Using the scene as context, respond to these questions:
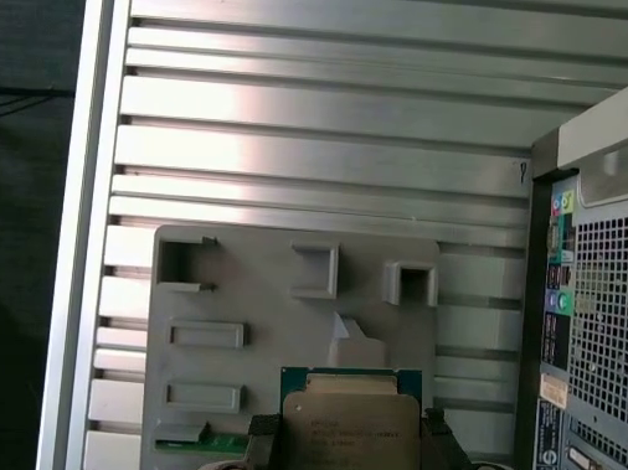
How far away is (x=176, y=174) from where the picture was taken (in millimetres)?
391

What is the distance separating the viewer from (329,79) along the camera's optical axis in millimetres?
392

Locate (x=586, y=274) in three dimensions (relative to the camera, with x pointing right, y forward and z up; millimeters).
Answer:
(173, 308, -25)

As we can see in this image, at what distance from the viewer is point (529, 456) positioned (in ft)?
1.17

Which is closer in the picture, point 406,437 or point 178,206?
point 406,437

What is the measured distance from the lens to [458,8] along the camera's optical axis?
15.53 inches

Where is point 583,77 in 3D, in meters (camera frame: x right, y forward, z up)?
(0.216, 0.389, 0.126)

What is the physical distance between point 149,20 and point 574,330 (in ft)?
1.29

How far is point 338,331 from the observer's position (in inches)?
13.02

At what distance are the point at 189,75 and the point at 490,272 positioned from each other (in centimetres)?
28.5

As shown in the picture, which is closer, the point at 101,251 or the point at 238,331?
the point at 238,331

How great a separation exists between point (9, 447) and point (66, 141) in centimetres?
78.1

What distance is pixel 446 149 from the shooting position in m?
0.39

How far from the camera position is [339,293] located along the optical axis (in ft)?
1.23

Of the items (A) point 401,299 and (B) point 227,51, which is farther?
(B) point 227,51

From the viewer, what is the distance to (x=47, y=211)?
49.92 inches

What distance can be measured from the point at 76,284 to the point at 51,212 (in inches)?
39.71

